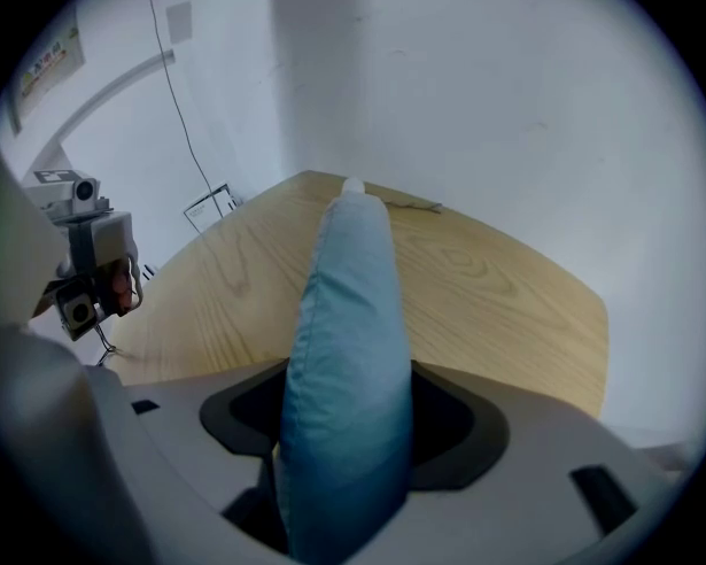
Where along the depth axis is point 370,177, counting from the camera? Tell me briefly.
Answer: Somewhere near 28.2 cm.
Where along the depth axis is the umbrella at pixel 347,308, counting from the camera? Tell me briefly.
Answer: Somewhere near 8.5 cm.
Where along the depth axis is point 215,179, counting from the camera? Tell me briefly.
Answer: Somewhere near 70.0 cm.
